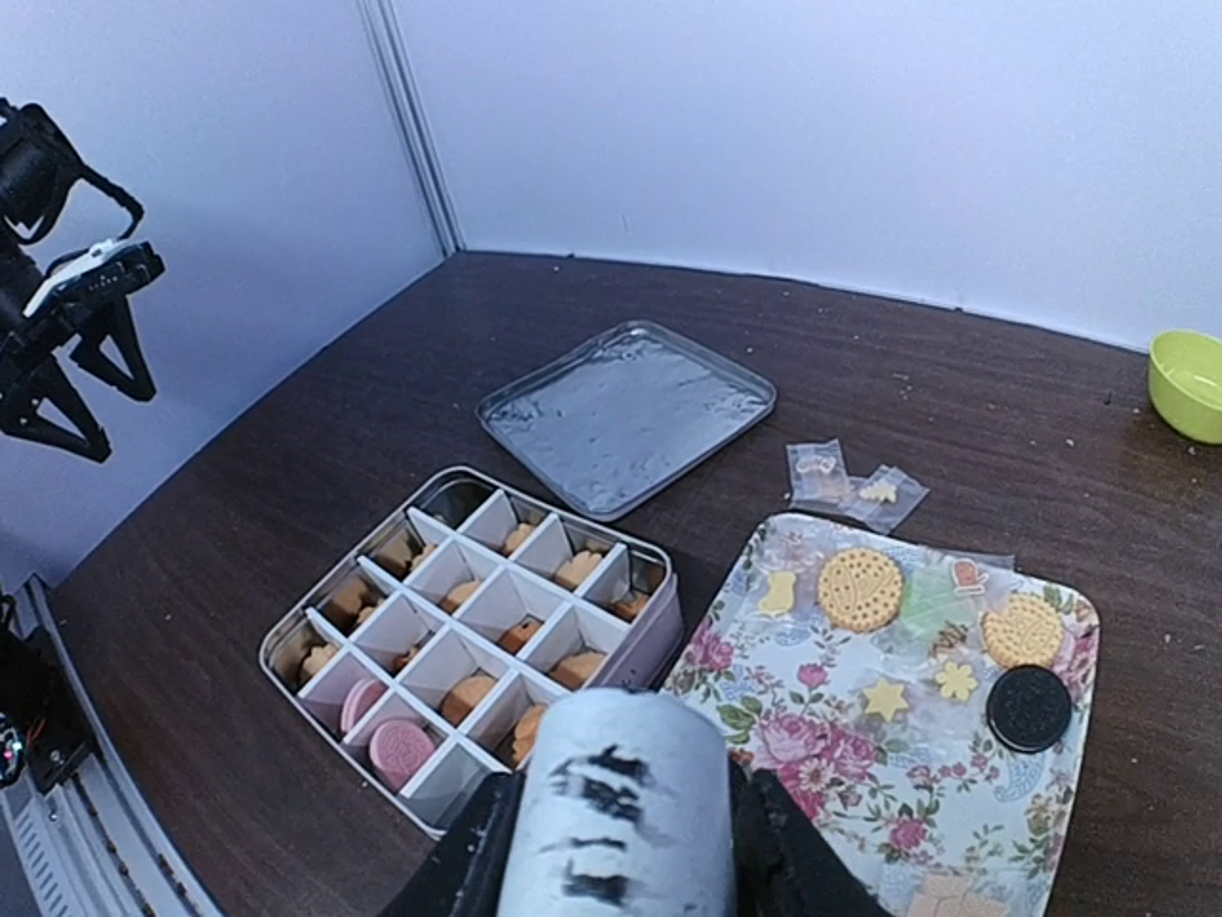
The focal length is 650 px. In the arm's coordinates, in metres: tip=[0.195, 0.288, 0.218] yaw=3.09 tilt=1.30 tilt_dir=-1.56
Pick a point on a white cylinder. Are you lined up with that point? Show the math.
White cylinder: at (621, 830)
Where the gripper would land, going straight down: (631, 800)
Error right in the picture ~ 0.003 m
Error up in the picture ~ -0.013 m
Picture right, in the arm's axes = (cos(yaw), sin(yaw)) = (cos(3.09), sin(3.09)) = (-0.999, 0.052)
Picture up, in the arm's axes = (-sin(yaw), cos(yaw)) = (-0.052, -0.999)
Move = error right * picture right + error up * picture up = 0.003 * (-0.999, 0.052) + (-0.013) * (-0.052, -0.999) = (-0.002, 0.013) m
Goal = tip + move = (0.195, 0.288) + (-0.002, 0.013) = (0.193, 0.301) m
Length of the move = sqrt((-0.002)**2 + 0.013**2) = 0.013 m
Lined up (within 0.02 m)? 0.013 < 0.02, so yes
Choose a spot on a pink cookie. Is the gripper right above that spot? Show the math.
Pink cookie: at (363, 696)
Where the gripper would land, going straight down: (631, 800)
Error right in the picture ~ -0.172 m
Error up in the picture ~ 0.116 m
Picture right, in the arm's axes = (cos(yaw), sin(yaw)) = (cos(3.09), sin(3.09)) = (-0.999, 0.052)
Picture up, in the arm's axes = (-sin(yaw), cos(yaw)) = (-0.052, -0.999)
Move = error right * picture right + error up * picture up = -0.172 * (-0.999, 0.052) + 0.116 * (-0.052, -0.999) = (0.166, -0.125) m
Goal = tip + move = (0.195, 0.288) + (0.166, -0.125) = (0.361, 0.163) m
Length of the move = sqrt(0.166**2 + (-0.125)**2) = 0.208 m
Lined up (within 0.02 m)? 0.208 >= 0.02, so no
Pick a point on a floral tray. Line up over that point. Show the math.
Floral tray: at (944, 820)
Where the gripper would land, going straight down: (631, 800)
Error right in the picture ~ 0.105 m
Error up in the picture ~ 0.041 m (measured parallel to the ground, though from here the point appears below the landing spot)
Picture right, in the arm's axes = (cos(yaw), sin(yaw)) = (cos(3.09), sin(3.09)) = (-0.999, 0.052)
Picture up, in the arm's axes = (-sin(yaw), cos(yaw)) = (-0.052, -0.999)
Move = error right * picture right + error up * picture up = 0.105 * (-0.999, 0.052) + 0.041 * (-0.052, -0.999) = (-0.107, -0.035) m
Goal = tip + move = (0.195, 0.288) + (-0.107, -0.035) = (0.088, 0.253) m
Length of the move = sqrt((-0.107)**2 + (-0.035)**2) = 0.113 m
Already lined up (within 0.02 m)? 0.113 >= 0.02, so no
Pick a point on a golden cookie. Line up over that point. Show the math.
Golden cookie: at (860, 581)
Where the gripper would land, going straight down: (631, 800)
Error right in the picture ~ 0.091 m
Error up in the picture ~ 0.178 m
Picture right, in the arm's axes = (cos(yaw), sin(yaw)) = (cos(3.09), sin(3.09)) = (-0.999, 0.052)
Picture up, in the arm's axes = (-sin(yaw), cos(yaw)) = (-0.052, -0.999)
Move = error right * picture right + error up * picture up = 0.091 * (-0.999, 0.052) + 0.178 * (-0.052, -0.999) = (-0.100, -0.173) m
Goal = tip + move = (0.195, 0.288) + (-0.100, -0.173) = (0.095, 0.115) m
Length of the move = sqrt((-0.100)**2 + (-0.173)**2) = 0.200 m
Already lined up (within 0.02 m)? 0.200 >= 0.02, so no
